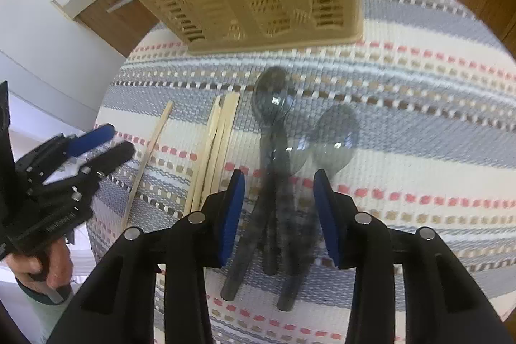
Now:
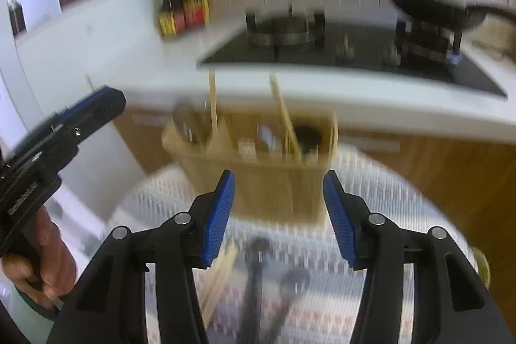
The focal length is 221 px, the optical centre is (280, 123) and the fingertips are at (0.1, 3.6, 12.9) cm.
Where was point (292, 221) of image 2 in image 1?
[316, 42]
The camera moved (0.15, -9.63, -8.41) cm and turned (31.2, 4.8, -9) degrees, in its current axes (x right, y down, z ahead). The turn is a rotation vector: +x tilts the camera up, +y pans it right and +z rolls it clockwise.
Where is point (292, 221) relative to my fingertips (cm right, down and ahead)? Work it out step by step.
Match in image 1: (316, 42)
Lens distortion: too large to triangulate
Depth by eye ≈ 27.2 cm
Right of the camera ≈ 1.6 cm
Down from the camera ≈ 12.9 cm
Offset = (right, down, depth) − fingertips = (1.6, 12.9, 27.2) − (0.1, 3.6, 12.9) = (1.5, 9.3, 14.3) cm
Is that point where the fingertips would close? no
